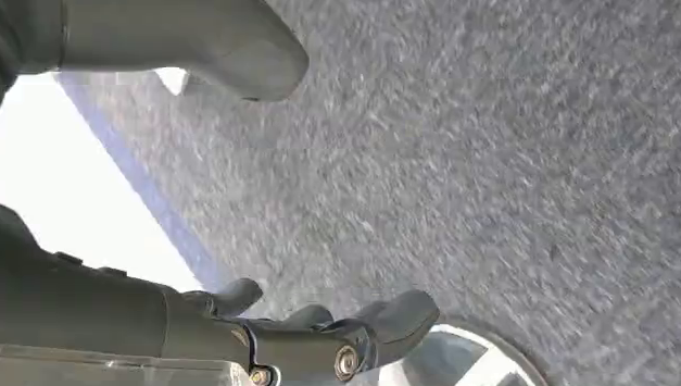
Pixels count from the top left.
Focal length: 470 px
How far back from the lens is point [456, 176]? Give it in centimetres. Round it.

roughly 80 cm

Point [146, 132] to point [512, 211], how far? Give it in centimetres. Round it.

roughly 105 cm

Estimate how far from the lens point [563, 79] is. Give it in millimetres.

roughly 680 mm

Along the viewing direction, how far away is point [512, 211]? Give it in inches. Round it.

roughly 30 in

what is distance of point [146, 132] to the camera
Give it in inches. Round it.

roughly 53 in

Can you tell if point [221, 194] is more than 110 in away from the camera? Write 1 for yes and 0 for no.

0

